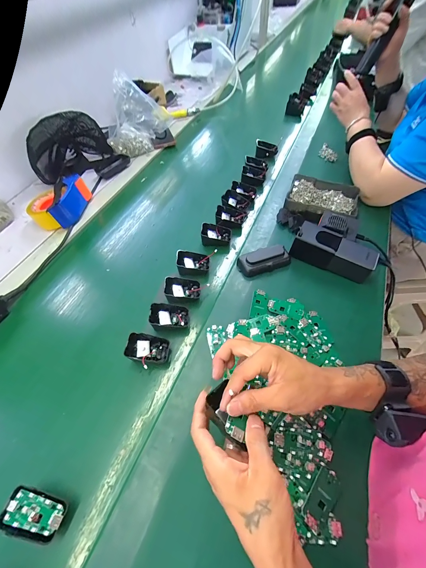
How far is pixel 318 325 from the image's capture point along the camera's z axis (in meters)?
0.458

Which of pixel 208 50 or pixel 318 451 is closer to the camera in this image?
pixel 318 451

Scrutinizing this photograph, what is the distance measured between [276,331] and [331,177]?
0.621 metres

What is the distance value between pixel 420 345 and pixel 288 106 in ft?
3.582

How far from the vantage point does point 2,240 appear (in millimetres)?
638

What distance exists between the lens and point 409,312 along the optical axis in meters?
1.184

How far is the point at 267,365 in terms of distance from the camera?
0.279 metres

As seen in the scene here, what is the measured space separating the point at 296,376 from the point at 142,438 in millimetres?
252

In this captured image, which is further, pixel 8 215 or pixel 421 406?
pixel 8 215

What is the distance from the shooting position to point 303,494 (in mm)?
318

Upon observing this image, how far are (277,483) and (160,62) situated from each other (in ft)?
5.028

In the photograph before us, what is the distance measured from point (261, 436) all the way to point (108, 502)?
23.9 cm

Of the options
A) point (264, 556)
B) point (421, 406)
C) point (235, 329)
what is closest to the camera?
point (264, 556)

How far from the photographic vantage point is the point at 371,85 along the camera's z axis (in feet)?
2.503

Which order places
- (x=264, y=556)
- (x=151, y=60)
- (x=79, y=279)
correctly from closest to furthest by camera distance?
(x=264, y=556)
(x=79, y=279)
(x=151, y=60)

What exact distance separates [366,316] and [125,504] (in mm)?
488

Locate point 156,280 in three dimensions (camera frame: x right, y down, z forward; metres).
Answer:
(-0.122, -0.007, 0.548)

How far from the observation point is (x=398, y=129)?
697 mm

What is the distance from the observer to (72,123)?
2.521 ft

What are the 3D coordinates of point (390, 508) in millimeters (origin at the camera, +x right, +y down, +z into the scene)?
(188, 237, 271)

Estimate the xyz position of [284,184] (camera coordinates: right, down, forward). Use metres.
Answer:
(0.198, -0.275, 0.710)

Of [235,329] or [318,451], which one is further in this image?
[235,329]

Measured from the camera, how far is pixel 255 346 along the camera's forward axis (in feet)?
1.016
